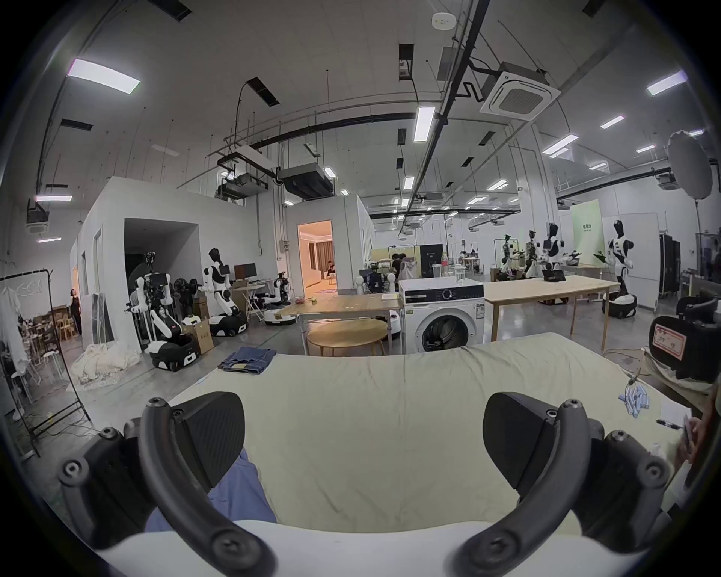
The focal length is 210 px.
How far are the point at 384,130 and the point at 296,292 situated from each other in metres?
5.96

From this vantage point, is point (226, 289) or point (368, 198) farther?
point (368, 198)

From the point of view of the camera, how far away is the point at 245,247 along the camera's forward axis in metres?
5.47

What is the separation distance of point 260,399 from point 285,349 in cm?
208.7

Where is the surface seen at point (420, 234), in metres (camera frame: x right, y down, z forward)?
(2.290, -2.106, 7.889)

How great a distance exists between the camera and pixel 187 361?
203.0 cm

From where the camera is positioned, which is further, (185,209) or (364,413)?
(185,209)

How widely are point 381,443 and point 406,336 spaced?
100.5cm

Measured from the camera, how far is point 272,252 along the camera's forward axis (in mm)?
5876

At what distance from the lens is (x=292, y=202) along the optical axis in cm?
652.3

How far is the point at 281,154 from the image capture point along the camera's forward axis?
5.49m

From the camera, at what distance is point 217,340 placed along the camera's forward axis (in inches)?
118.79

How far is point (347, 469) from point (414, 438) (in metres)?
0.21

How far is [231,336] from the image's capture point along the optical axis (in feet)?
10.57

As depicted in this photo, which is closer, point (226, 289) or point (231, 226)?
point (226, 289)

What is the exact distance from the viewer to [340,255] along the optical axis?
647.6 cm

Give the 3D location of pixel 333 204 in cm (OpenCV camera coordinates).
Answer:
(-84.7, -262.5, 627.6)

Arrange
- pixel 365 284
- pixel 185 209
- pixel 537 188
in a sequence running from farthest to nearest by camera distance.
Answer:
pixel 537 188, pixel 185 209, pixel 365 284

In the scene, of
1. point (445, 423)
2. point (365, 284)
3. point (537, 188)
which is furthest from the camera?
point (537, 188)

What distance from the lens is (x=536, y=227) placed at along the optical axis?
4.72m

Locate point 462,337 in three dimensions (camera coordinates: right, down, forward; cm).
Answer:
(78.5, 37.2, 151.5)

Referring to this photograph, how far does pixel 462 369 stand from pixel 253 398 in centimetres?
87.9

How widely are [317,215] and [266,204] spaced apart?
1.61 meters
